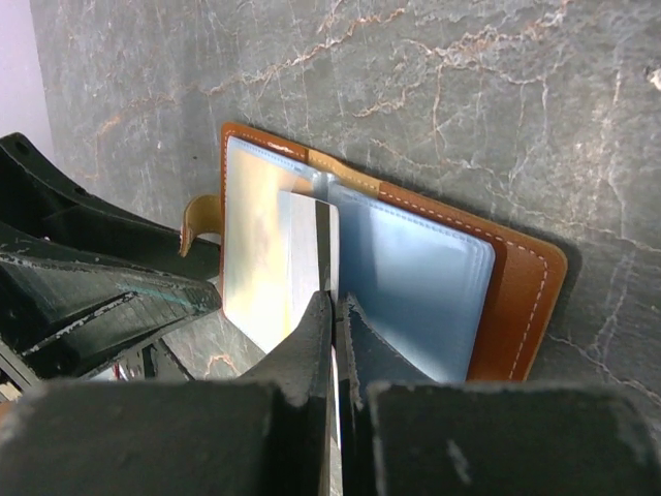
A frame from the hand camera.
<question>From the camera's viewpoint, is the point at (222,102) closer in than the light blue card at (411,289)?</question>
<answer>no</answer>
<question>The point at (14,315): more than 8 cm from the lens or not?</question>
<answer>yes</answer>
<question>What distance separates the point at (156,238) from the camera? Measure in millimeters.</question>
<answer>227 mm, roughly.</answer>
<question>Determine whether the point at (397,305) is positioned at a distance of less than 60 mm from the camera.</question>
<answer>no</answer>
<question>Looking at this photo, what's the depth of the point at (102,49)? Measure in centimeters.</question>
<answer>It's 33.9 cm away.</answer>
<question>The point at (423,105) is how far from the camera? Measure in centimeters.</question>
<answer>About 12.7 cm from the camera.</answer>
